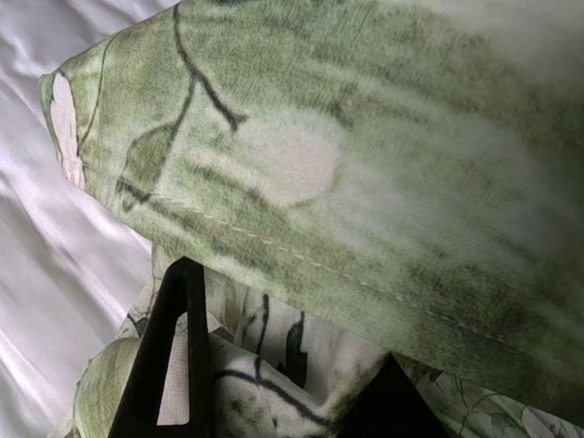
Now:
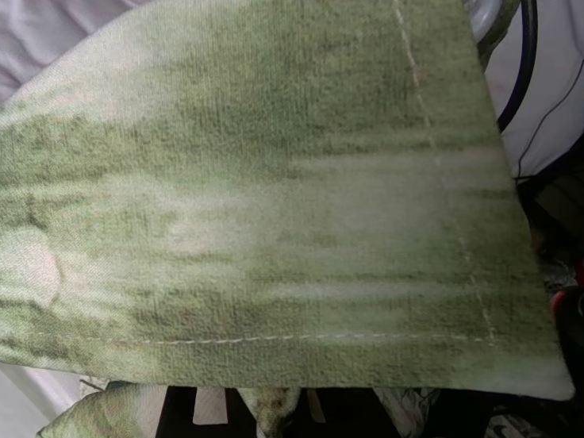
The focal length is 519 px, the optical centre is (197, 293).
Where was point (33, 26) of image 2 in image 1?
out of view
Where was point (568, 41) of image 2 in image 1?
out of view
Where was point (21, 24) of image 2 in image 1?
out of view
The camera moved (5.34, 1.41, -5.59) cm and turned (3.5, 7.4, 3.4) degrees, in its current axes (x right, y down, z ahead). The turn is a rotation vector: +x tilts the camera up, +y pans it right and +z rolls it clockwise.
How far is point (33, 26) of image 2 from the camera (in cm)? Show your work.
In image 1: out of view, so can't triangulate
Depth ≈ 46.6 cm
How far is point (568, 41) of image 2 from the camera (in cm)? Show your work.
In image 1: out of view, so can't triangulate
Depth ≈ 88.1 cm
